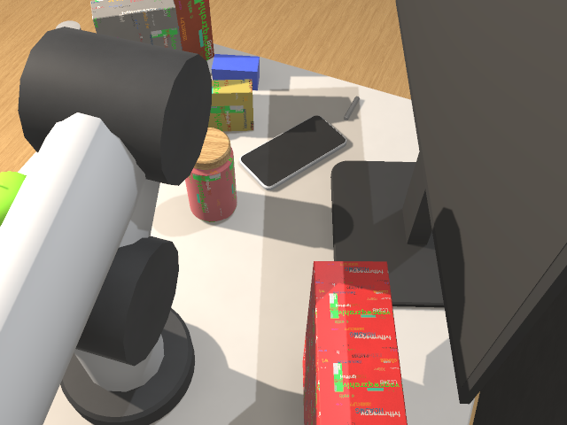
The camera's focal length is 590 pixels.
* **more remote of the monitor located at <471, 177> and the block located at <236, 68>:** The block.
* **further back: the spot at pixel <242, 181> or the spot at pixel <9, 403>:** The spot at pixel <242, 181>.
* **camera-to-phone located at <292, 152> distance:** 0.823 m.
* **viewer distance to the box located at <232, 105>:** 0.815 m.
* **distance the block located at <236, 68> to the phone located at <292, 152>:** 0.166 m.
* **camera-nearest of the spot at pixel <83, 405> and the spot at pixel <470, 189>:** The spot at pixel <470, 189>.
